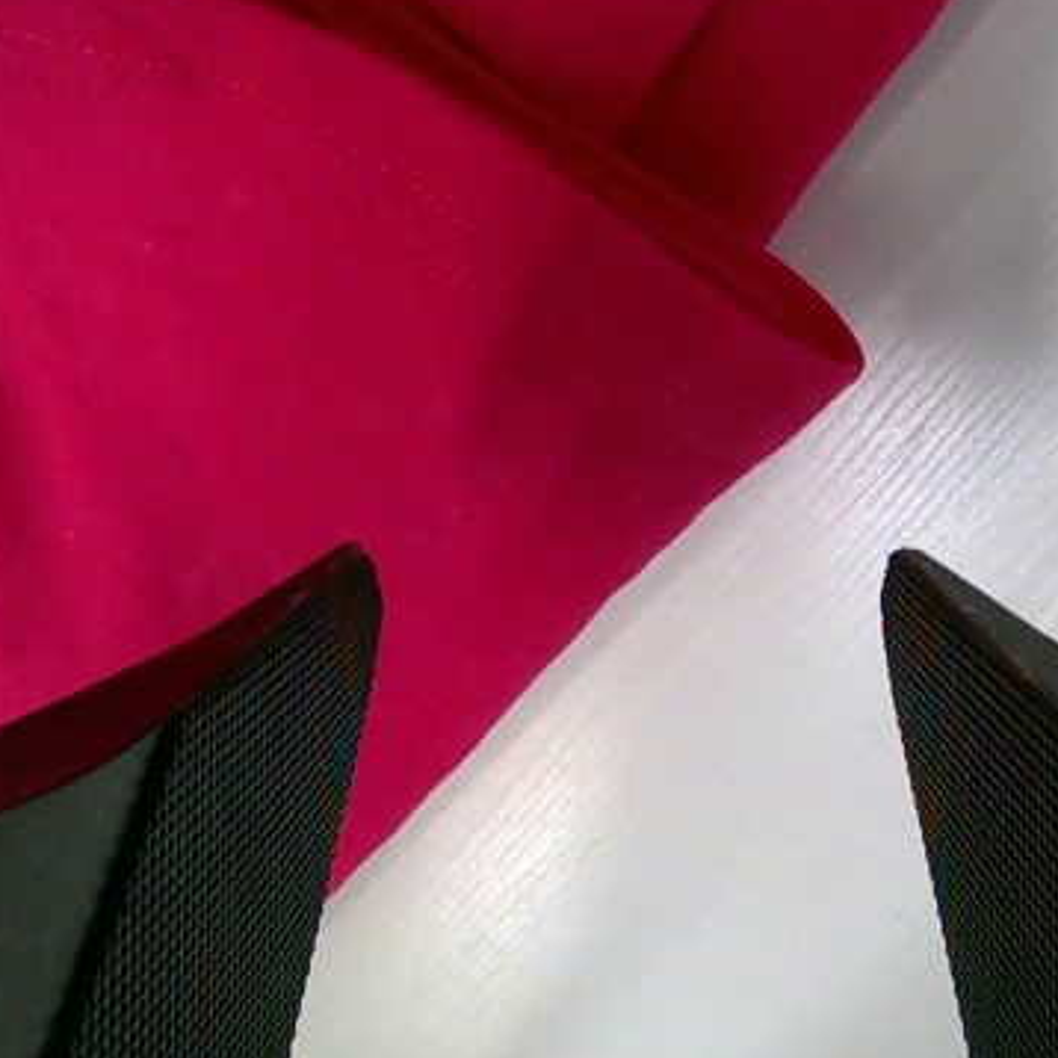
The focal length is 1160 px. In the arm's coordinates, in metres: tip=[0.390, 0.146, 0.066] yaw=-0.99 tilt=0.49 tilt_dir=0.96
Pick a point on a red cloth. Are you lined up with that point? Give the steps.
Red cloth: pixel (199, 107)
Going straight down, the gripper lands at: (658, 488)
Gap right in the image ≈ -0.060 m
Gap up in the image ≈ 0.054 m
Image right, in the arm's axes = (cos(yaw), sin(yaw)) = (cos(-0.99), sin(-0.99)) = (0.549, -0.836)
Image up, in the arm's axes = (-sin(yaw), cos(yaw)) = (0.836, 0.549)
Move = gap right × image right + gap up × image up = -0.060 × (0.549, -0.836) + 0.054 × (0.836, 0.549) = (0.012, 0.080) m
Goal = tip + move = (0.390, 0.146) + (0.012, 0.080) = (0.402, 0.226) m
Length of the move = √(0.012² + 0.080²) = 0.081 m
Lined up (within 0.02 m)? 0.081 ≥ 0.02, so no
